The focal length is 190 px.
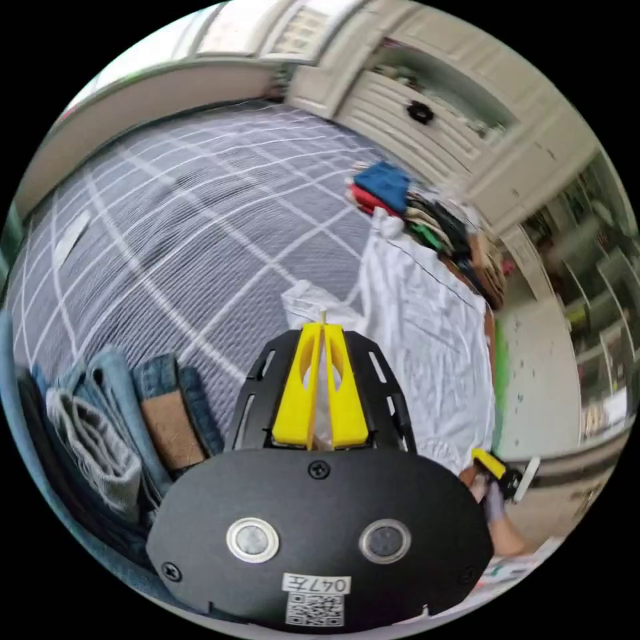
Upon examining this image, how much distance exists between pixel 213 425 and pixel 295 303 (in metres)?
0.30

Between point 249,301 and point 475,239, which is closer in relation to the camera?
point 249,301

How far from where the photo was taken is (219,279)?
38.1 cm

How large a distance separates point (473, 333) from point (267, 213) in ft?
3.20

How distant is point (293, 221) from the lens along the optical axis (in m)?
0.54

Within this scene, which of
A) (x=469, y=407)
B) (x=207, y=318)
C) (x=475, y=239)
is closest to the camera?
(x=207, y=318)

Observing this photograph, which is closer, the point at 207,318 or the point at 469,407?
the point at 207,318

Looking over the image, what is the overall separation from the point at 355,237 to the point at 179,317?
59.1cm

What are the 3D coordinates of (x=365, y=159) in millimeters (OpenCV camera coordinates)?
(304, -1187, 1006)

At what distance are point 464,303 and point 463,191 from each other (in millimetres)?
1168

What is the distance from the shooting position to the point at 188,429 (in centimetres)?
22.1

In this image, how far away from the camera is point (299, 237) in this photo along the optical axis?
20.29 inches

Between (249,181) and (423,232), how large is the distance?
0.79 m

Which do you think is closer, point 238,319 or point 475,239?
point 238,319

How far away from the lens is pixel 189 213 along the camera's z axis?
1.310 ft

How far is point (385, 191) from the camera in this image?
68.6 cm

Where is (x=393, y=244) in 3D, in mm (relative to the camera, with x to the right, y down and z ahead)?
(289, -334, 697)

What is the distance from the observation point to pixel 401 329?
526mm

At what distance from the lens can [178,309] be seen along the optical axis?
1.061 ft

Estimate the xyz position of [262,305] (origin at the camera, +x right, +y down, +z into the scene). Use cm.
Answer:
(-13.2, -4.6, 39.8)

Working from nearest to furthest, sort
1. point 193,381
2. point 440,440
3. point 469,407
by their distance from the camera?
point 193,381 → point 440,440 → point 469,407

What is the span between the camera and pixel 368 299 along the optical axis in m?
0.52

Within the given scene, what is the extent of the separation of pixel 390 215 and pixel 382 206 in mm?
55
